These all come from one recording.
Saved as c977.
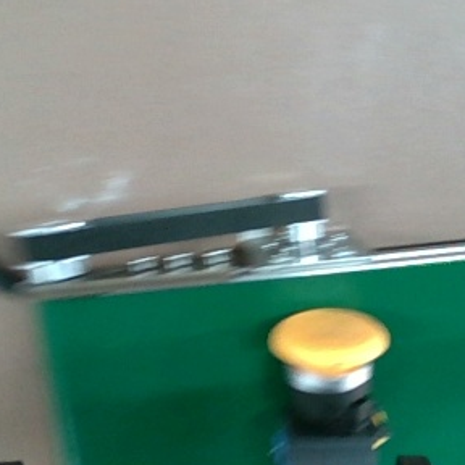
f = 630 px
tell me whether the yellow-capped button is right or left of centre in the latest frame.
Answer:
right
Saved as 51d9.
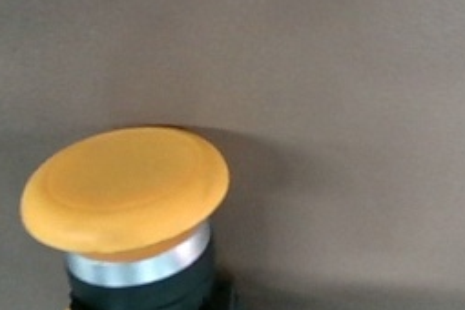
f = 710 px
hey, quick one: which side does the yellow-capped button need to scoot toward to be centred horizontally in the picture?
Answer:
right
